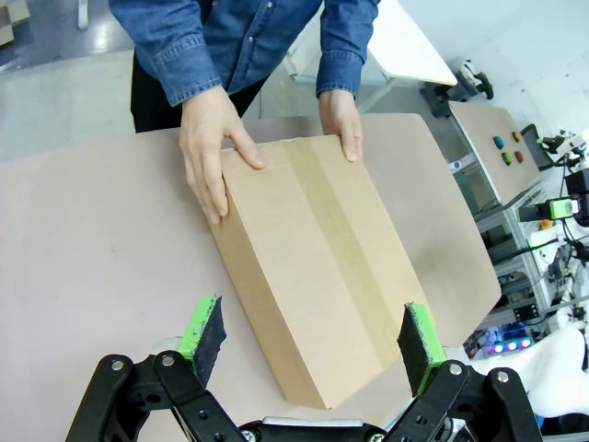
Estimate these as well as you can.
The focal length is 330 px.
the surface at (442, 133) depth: 268 centimeters
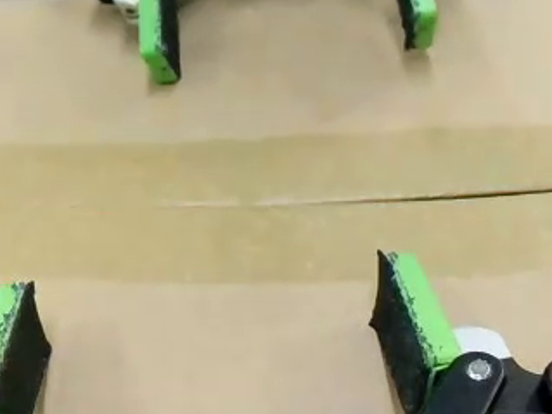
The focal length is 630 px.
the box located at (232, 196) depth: 17 centimeters
